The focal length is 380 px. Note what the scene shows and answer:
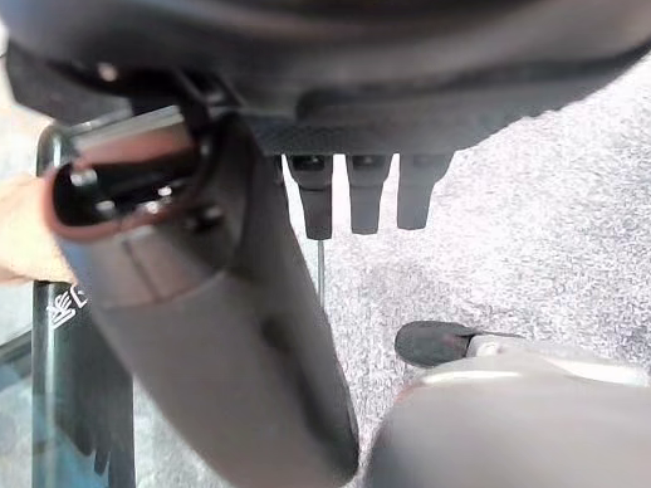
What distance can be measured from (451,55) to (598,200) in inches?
24.91

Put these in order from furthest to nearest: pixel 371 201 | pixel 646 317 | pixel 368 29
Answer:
pixel 646 317 > pixel 371 201 > pixel 368 29

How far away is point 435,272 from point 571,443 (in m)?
0.481

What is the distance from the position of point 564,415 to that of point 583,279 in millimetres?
477

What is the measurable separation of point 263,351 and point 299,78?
1.80 inches

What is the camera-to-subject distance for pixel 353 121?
62mm

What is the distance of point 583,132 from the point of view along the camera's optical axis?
22.59 inches

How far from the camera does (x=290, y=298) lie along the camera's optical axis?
0.072m

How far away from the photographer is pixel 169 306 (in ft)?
0.191

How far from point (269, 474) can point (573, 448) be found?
0.371 ft

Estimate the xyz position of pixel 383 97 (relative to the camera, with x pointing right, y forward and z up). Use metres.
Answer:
(0.008, 0.055, 0.021)

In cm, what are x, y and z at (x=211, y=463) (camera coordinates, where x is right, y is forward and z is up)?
(-2.6, 8.4, -4.9)

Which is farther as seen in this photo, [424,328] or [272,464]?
[424,328]

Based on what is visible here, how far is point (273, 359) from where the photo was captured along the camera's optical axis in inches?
2.79

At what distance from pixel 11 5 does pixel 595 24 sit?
67mm

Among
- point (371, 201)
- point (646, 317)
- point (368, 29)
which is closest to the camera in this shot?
point (368, 29)

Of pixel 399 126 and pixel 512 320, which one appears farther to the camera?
pixel 512 320

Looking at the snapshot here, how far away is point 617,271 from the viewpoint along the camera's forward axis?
529 millimetres

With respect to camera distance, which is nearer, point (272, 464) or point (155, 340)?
point (155, 340)

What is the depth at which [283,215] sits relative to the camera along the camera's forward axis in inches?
2.83

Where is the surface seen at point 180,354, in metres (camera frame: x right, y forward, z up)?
(-0.024, 0.064, -0.018)

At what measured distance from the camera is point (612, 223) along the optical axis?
0.541m

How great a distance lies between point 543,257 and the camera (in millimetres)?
558
